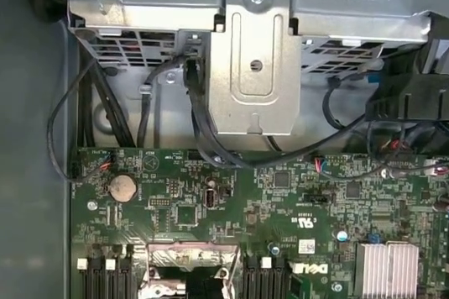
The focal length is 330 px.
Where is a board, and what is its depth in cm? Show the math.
Position in the image: (282, 211)
Edges: (71, 239), (444, 258)
Size in pixels = sqrt((444 - 71)^2 + (258 - 239)^2) = 373 px
Actual size ≈ 30.0 cm
Distance = focal length * actual size / size in pixels = 330 * 30.0 / 373 = 26.5 cm
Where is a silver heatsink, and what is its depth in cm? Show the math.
Position in the image: (386, 268)
Edges: (356, 271), (417, 271)
Size in pixels = 417 - 356 = 61 px
Actual size ≈ 4.7 cm
Distance = focal length * actual size / size in pixels = 330 * 4.7 / 61 = 25.4 cm
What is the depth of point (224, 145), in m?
0.269
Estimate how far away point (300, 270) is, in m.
0.244
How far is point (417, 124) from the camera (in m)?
0.246
